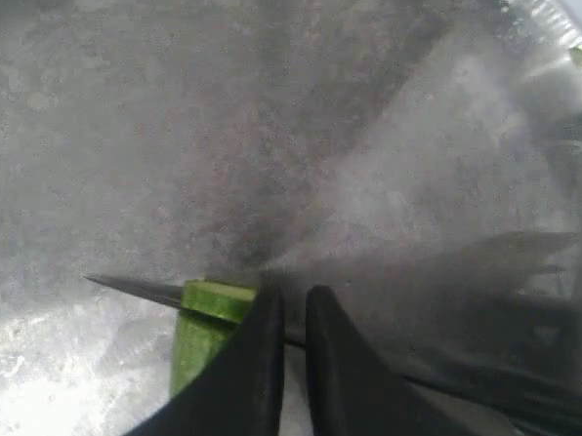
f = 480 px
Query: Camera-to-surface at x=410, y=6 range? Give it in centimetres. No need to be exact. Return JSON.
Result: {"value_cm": 17}
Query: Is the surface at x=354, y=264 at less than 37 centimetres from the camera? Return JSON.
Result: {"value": true}
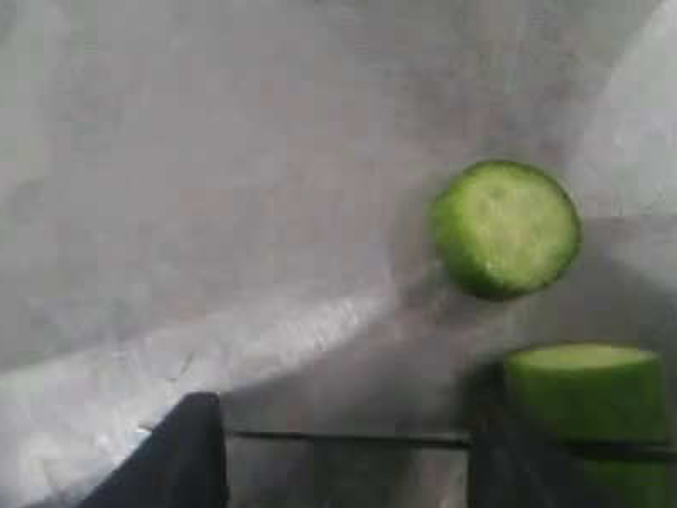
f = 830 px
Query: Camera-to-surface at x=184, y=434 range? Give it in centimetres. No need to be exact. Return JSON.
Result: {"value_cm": 10}
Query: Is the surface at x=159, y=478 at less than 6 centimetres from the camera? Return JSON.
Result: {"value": false}
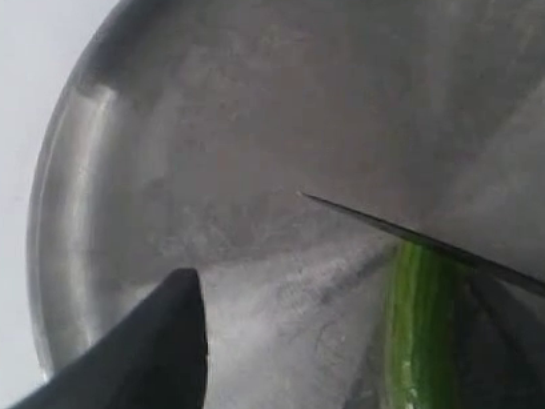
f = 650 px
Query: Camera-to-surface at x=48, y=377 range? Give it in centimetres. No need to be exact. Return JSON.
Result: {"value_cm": 23}
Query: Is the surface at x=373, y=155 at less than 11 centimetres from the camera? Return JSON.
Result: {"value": false}
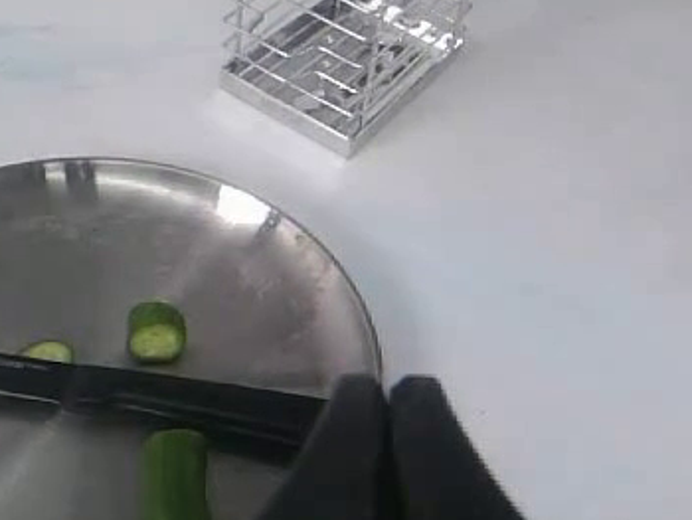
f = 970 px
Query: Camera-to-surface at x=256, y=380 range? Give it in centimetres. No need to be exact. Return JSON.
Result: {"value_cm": 46}
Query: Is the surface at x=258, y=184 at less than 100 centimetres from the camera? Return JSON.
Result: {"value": true}
